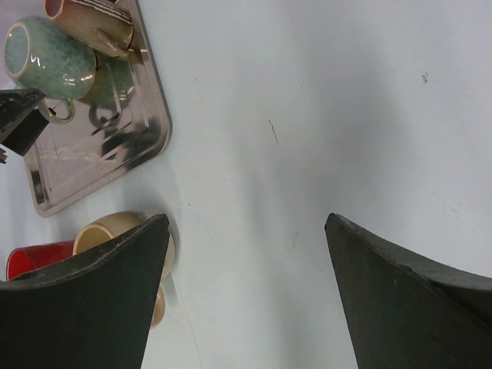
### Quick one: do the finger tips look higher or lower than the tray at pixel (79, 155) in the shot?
The finger tips are lower in the shot.

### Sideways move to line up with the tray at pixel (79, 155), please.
From here, 27.3 cm to the left.

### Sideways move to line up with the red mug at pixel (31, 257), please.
From here, 29.6 cm to the left.

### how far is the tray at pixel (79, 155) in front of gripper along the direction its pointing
Close to 26.1 cm.

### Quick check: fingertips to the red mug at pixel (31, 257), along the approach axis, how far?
Around 9.9 cm forward.

